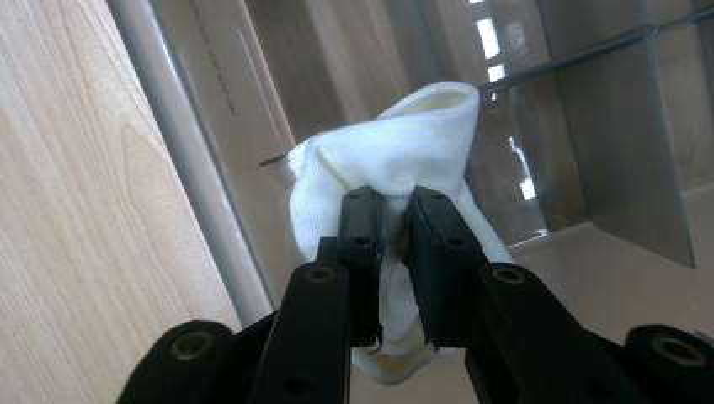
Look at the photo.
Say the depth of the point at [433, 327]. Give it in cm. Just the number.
7.8
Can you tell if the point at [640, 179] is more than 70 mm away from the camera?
Yes
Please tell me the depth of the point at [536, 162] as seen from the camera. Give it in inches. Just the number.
6.2
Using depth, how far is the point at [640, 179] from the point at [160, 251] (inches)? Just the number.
7.6
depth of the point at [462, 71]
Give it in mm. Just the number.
152
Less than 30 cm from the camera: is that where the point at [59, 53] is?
Yes
